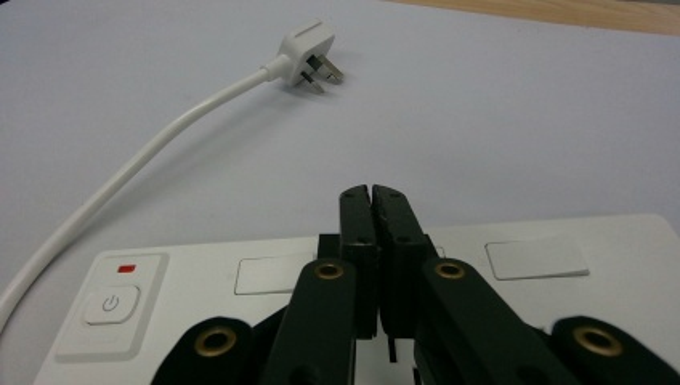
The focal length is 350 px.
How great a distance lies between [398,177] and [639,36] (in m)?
0.202

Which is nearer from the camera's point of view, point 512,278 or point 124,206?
point 512,278

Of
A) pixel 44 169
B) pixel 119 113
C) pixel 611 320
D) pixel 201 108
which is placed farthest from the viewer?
pixel 119 113

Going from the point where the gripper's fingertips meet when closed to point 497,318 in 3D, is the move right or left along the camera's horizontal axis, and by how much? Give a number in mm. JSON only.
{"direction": "right", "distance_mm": 18}

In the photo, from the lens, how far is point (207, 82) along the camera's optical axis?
0.251 meters

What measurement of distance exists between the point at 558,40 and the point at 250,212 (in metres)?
0.234

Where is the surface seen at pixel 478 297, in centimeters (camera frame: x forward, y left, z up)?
(6.3, -2.6, -1.9)

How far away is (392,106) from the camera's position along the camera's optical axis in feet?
0.692

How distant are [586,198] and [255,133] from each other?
0.174m

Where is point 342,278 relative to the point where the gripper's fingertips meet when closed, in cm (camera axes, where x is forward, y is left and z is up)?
(-4.3, 0.8, -0.9)

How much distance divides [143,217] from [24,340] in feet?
0.219

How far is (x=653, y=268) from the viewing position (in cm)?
11.0

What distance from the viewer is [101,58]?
0.296m

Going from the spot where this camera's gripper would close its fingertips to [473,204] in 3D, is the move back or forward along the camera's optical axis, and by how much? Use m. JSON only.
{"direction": "forward", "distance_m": 0.048}

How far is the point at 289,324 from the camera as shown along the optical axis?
0.058 meters

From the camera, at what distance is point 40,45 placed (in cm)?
32.6

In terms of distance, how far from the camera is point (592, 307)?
0.104 meters

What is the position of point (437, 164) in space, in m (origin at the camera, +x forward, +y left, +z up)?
(0.178, -0.050, 0.015)

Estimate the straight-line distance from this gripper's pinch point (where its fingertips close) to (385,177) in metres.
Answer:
0.068

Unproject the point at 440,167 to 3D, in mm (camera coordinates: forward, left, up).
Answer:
(177, -52, 13)

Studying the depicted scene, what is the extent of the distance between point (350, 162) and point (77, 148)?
6.98 inches

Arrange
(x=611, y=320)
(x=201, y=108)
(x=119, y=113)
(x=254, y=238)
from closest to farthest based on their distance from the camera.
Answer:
1. (x=611, y=320)
2. (x=254, y=238)
3. (x=201, y=108)
4. (x=119, y=113)

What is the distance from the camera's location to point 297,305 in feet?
0.205

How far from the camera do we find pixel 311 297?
0.064 metres

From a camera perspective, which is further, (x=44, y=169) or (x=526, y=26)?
(x=526, y=26)

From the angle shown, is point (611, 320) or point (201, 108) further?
point (201, 108)

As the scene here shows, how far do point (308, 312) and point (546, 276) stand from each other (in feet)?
0.288
